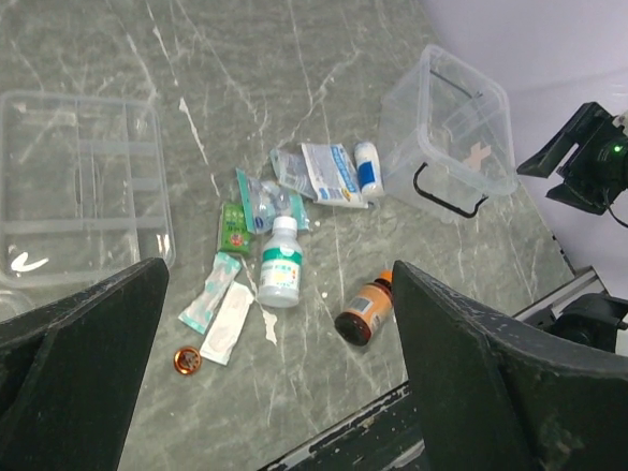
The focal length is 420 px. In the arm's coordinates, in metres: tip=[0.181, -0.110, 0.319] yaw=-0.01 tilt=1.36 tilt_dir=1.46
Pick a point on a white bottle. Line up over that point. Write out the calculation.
White bottle: at (281, 253)
Going straight down, the gripper lands at: (151, 367)
Offset right in the picture ≈ 0.113 m
Offset up in the picture ≈ 0.121 m
Picture right, in the arm's axes = (cos(yaw), sin(yaw)) = (cos(-0.01), sin(-0.01)) = (1.000, -0.010)
Picture up, in the arm's axes = (-sin(yaw), cos(yaw)) = (0.010, 1.000)
Move = offset right × picture right + offset up × picture up = 0.113 × (1.000, -0.010) + 0.121 × (0.010, 1.000) = (0.114, 0.120) m
Target = tip + move = (0.181, -0.110) + (0.114, 0.120) = (0.295, 0.010) m
Length of the move = √(0.114² + 0.120²) = 0.166 m
Lined up before moving (within 0.02 m)? 0.166 ≥ 0.02, so no
